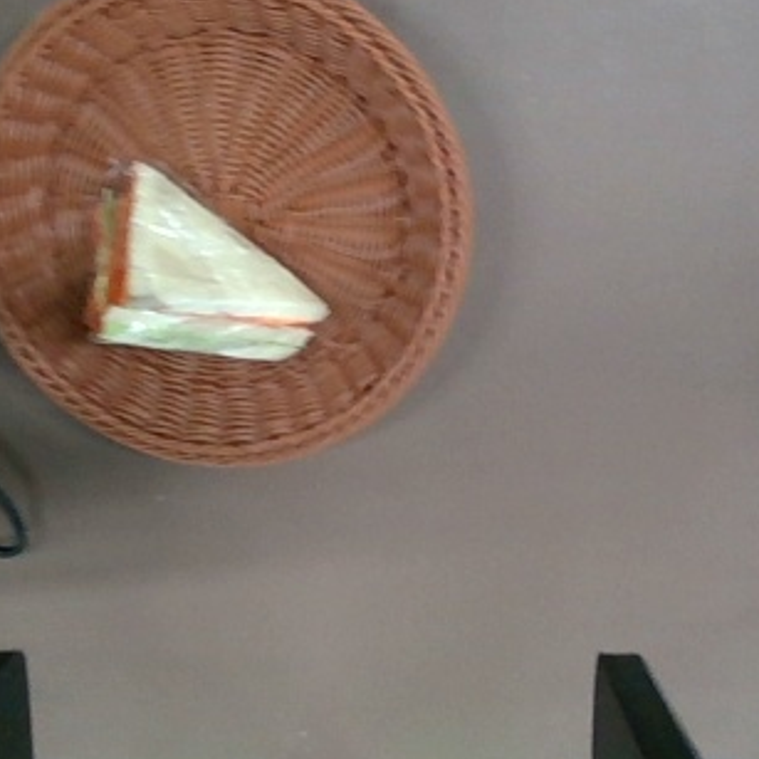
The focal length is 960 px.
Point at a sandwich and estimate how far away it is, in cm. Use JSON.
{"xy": [186, 280], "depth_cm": 51.3}
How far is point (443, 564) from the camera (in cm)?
67.7
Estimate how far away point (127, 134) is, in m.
0.576
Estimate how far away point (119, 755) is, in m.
0.718
